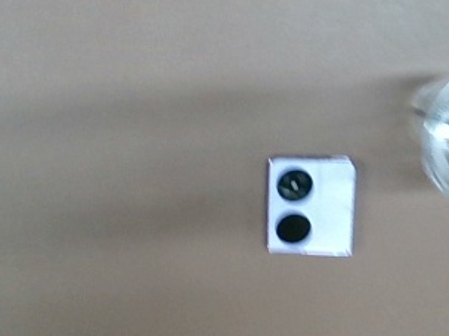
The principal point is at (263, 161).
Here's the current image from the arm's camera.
[request] Where would the lavender-pink phone be in the camera's coordinate system (x forward, y left, z up)? Give x, y, z in mm.
[reply] 501, -41, -37
